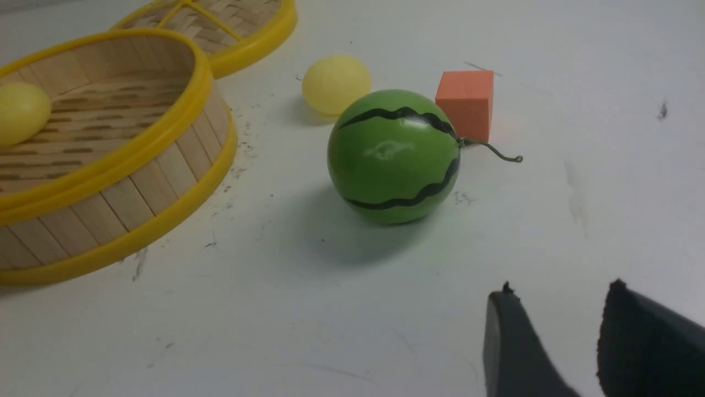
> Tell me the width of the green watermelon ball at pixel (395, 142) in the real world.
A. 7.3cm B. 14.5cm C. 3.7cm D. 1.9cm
A
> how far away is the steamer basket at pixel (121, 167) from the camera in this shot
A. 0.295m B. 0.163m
A
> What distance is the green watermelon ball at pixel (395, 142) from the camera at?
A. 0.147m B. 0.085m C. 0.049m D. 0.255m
D
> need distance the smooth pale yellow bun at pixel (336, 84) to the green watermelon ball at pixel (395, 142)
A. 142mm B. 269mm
A
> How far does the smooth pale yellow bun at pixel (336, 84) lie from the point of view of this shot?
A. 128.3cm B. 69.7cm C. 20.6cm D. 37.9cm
D
